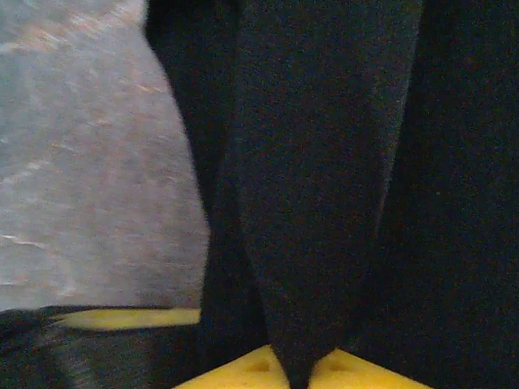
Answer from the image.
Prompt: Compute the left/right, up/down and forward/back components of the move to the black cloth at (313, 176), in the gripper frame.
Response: 0.1 inches right; 1.5 inches up; 0.8 inches forward

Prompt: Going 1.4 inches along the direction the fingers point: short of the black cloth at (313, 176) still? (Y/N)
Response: N

